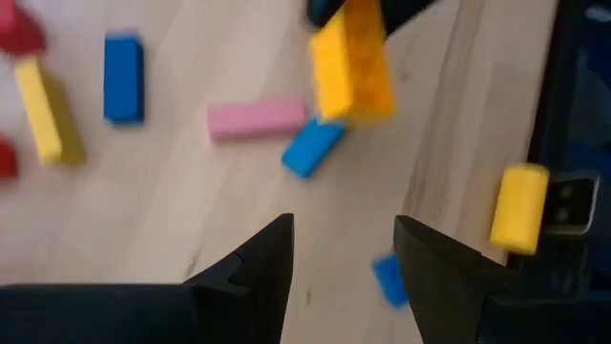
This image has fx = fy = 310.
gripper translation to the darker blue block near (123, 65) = left by 6.0 in, up by 2.1 in and forward by 6.1 in
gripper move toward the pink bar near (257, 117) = left by 2.0 in, up by 0.6 in and forward by 5.6 in
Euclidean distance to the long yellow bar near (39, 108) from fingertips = 9.2 in
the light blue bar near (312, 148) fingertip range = 5.2 in
